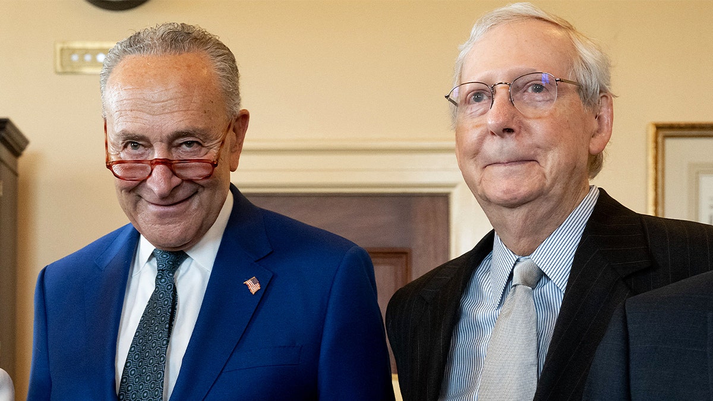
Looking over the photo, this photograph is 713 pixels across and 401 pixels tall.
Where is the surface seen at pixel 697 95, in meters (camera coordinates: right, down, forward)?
(1.41, -0.43, 3.39)

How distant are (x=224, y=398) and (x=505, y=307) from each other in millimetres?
558

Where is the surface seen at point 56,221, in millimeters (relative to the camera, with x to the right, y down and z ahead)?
(-1237, 88, 3385)

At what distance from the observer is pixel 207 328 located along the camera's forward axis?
5.03ft

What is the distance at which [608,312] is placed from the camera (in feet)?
4.71

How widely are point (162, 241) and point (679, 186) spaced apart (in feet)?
8.20

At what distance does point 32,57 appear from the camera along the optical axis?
3414 mm

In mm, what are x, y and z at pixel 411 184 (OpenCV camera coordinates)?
(230, -67, 3432)

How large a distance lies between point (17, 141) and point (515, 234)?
2238 millimetres

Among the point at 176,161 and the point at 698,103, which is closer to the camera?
the point at 176,161

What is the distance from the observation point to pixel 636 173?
3387 millimetres

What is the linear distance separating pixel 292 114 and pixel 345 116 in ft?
0.73

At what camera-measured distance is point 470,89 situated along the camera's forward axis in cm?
161

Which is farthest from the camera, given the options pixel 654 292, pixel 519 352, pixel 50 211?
pixel 50 211

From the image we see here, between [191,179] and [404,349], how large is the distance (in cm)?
64

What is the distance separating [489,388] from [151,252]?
719mm

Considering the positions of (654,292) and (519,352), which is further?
(519,352)

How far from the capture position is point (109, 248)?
1755 mm

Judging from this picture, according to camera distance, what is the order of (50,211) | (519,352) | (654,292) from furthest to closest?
(50,211) > (519,352) > (654,292)

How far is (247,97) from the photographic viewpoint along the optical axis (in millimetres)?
3424

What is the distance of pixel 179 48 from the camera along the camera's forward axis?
1.55m

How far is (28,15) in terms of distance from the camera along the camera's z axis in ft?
11.3

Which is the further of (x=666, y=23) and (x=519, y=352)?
(x=666, y=23)
